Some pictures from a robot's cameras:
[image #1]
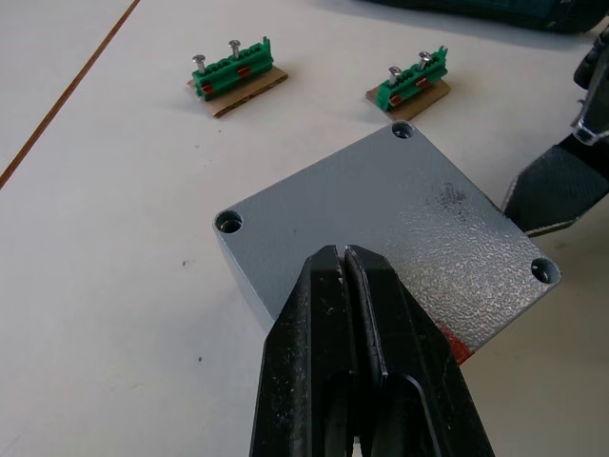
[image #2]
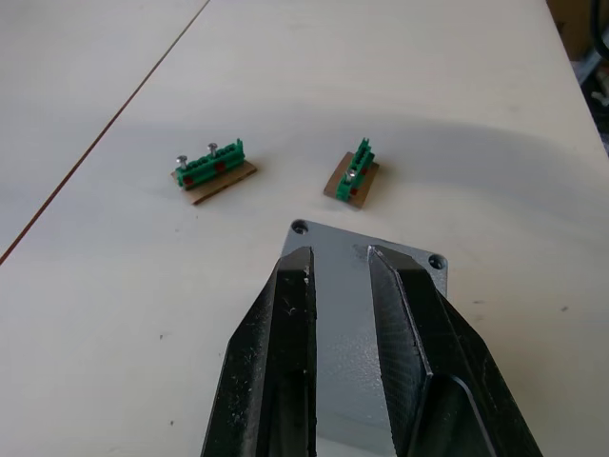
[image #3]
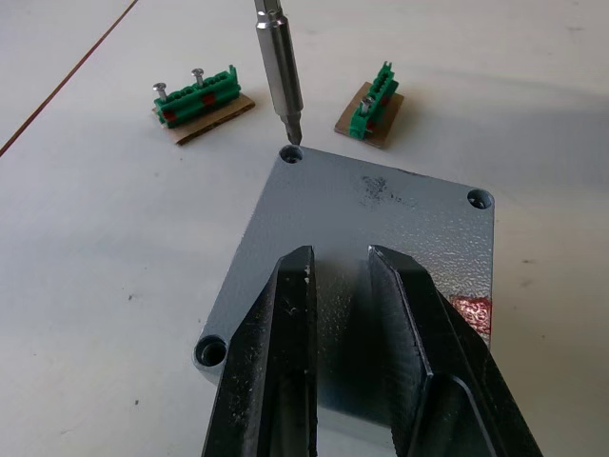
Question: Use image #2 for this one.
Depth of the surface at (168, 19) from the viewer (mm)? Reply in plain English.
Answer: About 363 mm.

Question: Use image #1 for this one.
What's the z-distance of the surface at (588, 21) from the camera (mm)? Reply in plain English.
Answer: It's about 235 mm away.

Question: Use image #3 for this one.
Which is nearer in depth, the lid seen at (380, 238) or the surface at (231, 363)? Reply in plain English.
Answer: Going with the surface at (231, 363).

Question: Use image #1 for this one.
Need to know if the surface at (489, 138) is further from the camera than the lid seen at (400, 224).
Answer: Yes

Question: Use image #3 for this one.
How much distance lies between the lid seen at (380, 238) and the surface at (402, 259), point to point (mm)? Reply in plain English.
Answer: Straight line: 20 mm.

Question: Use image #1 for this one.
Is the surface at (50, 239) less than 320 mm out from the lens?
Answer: Yes

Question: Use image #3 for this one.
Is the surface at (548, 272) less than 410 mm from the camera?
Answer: Yes

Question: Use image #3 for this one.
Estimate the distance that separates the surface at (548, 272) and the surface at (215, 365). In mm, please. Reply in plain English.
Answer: Around 151 mm.

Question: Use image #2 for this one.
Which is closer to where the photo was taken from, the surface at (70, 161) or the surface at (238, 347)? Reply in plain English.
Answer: It's the surface at (238, 347).

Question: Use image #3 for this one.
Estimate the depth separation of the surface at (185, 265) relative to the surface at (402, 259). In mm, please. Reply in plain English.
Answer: Roughly 73 mm farther from the camera.

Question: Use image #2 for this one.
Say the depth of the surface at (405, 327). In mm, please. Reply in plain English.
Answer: That's 68 mm.

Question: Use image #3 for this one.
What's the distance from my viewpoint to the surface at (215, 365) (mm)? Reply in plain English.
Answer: The camera is 92 mm from the surface at (215, 365).

